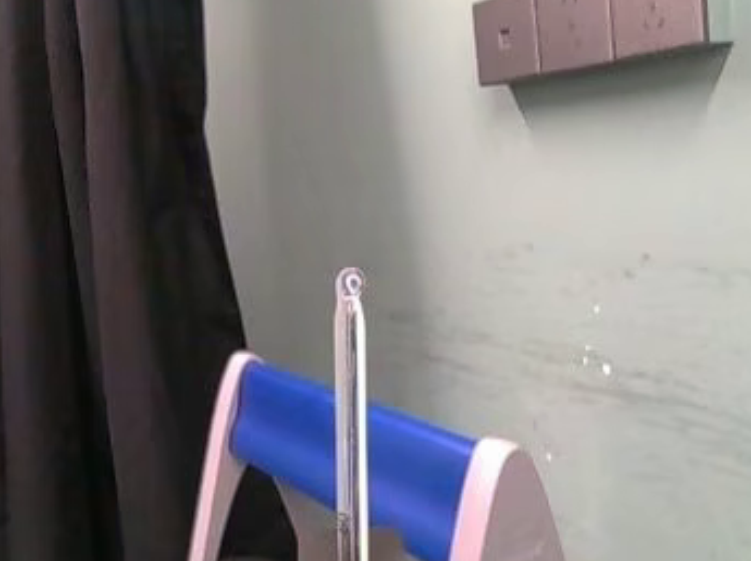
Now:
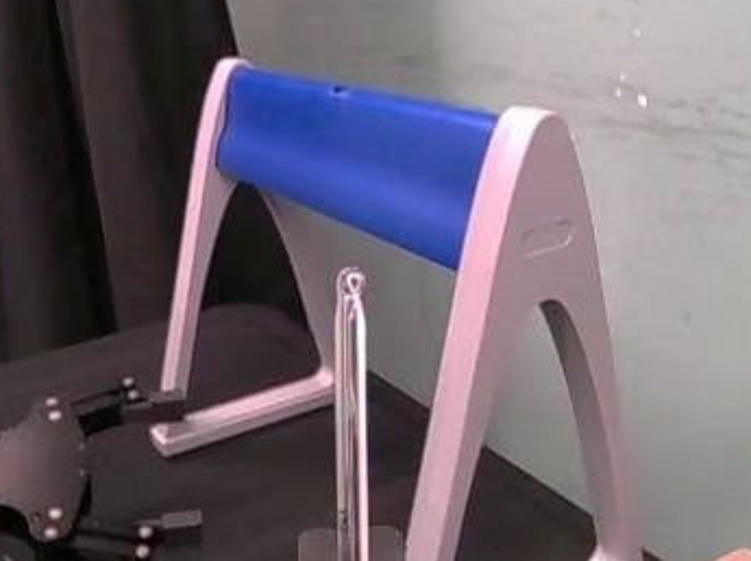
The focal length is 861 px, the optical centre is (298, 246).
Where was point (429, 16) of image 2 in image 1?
[413, 279]
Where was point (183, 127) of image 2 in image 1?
[188, 378]
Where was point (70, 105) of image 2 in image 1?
[83, 357]
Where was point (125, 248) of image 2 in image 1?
[131, 499]
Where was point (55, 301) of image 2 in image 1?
[58, 547]
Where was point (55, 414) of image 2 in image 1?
out of view
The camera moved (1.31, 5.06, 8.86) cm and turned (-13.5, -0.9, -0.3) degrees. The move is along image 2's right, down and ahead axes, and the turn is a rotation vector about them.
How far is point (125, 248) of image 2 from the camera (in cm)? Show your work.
Match in image 1: (131, 499)
Lens distortion: small
With the camera's turn undone = (131, 499) rotated by (13.5, 0.9, 0.3) degrees = (151, 288)
Disparity in y = 288 - 248 = 40 px
Pixels from centre = 288 - 246 = 42 px
Depth = (focal length × move down - pixels from centre × move ahead) / disparity = (861 × 5.06 - 42 × 8.86) / 40 = (4356.66 - 372.12) / 40 = 3984.54 / 40 = 99.6 cm
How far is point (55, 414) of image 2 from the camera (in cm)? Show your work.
Match in image 1: out of view, so can't triangulate
Depth ≈ 43.4 cm
